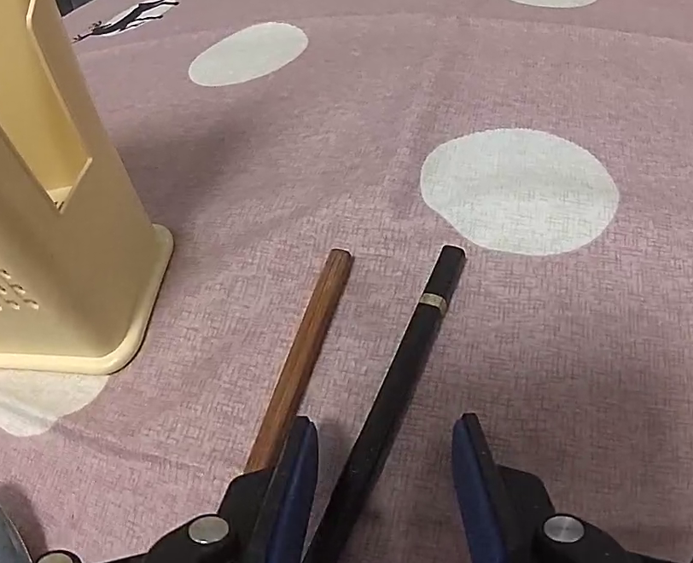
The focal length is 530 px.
Input: Tell me if the surface at (221, 47) is farther away than the round table at (682, 294).
A. No B. Yes
Output: B.
Input: distance from camera to the surface at (616, 92)?
A. 0.205m B. 0.132m
Output: A.
Input: Distance of the round table at (682, 294) relative to the surface at (221, 47)?
A. 0.157m B. 0.281m
Output: B.
Input: Please tell me whether the surface at (108, 326) or the surface at (307, 230) is farther from the camera.
A. the surface at (307, 230) B. the surface at (108, 326)
Output: A.
Input: Between the surface at (568, 268) and the surface at (613, 410), which is further from where the shot was taken?
A. the surface at (568, 268) B. the surface at (613, 410)
Output: A.
Input: Need depth of the surface at (430, 160) from the camera.
A. 0.193m B. 0.100m
Output: A.
Input: Give an estimate of the distance between the surface at (430, 160) and the surface at (613, 410).
A. 0.053m B. 0.113m
Output: B.
